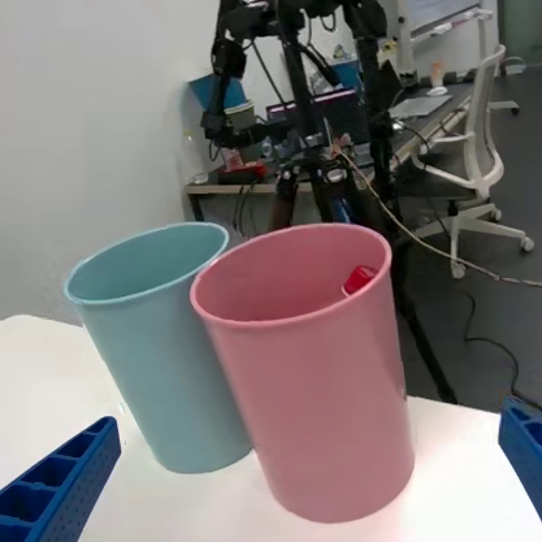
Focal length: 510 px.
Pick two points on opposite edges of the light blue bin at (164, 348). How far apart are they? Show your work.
Physical size ≈ 25.9 cm
Edges: (143, 233), (168, 470)
Size in pixels = √((168 - 143)² + (470 - 233)²) = 238 px
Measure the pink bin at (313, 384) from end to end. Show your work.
Physical size ≈ 26.8 cm
Edges: (273, 233), (387, 505)
Size in pixels = √((387 - 273)² + (505 - 233)²) = 295 px
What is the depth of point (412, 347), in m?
1.983
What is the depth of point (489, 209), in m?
2.740
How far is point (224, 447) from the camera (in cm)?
52.6
